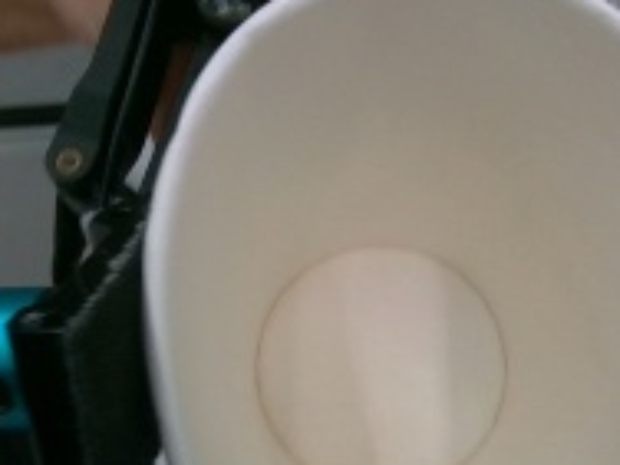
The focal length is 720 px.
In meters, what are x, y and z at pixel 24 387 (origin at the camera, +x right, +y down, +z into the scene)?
(-0.029, 0.016, 0.075)

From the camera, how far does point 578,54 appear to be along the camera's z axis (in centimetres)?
9.4

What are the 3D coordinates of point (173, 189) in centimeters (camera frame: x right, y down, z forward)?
(-1.6, -0.5, 8.6)

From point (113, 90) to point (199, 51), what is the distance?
2.7 cm

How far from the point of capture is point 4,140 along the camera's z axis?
1422mm

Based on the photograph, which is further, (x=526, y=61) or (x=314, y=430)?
(x=314, y=430)

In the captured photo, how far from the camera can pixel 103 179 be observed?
151mm

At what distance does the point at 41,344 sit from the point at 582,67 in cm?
7.5

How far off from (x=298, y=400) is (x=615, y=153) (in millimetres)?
69

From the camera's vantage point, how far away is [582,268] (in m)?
0.109

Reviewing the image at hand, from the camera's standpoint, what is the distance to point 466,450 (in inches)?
4.95

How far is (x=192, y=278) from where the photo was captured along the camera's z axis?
9.3cm

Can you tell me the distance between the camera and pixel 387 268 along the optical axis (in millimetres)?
142

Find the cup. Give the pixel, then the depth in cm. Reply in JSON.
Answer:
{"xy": [397, 371], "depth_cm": 13.4}

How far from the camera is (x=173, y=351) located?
8.6 centimetres

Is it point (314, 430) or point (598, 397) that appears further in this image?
point (314, 430)

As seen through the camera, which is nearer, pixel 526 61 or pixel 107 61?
pixel 526 61

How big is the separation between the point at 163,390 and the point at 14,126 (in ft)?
4.875
